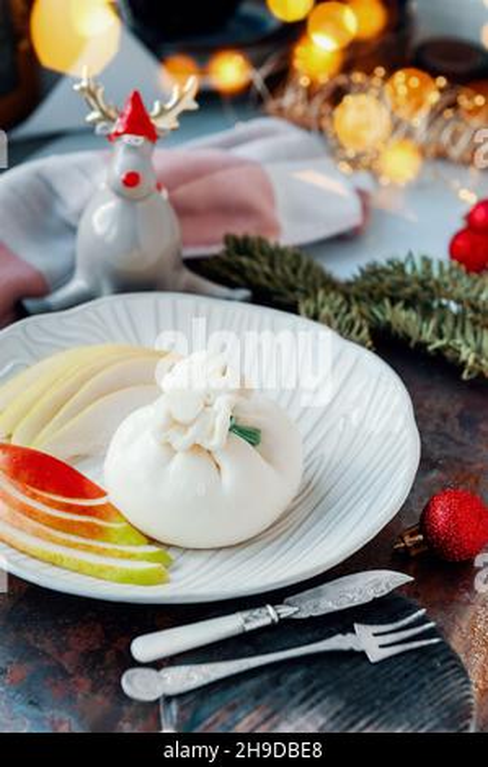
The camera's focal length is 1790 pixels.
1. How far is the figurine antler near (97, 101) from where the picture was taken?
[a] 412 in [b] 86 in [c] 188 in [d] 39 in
d
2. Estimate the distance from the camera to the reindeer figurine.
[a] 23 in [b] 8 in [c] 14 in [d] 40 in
d
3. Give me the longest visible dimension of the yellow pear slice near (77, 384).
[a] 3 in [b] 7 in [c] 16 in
a
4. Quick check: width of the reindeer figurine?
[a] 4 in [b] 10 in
a
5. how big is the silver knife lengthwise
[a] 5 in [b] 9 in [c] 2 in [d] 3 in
a
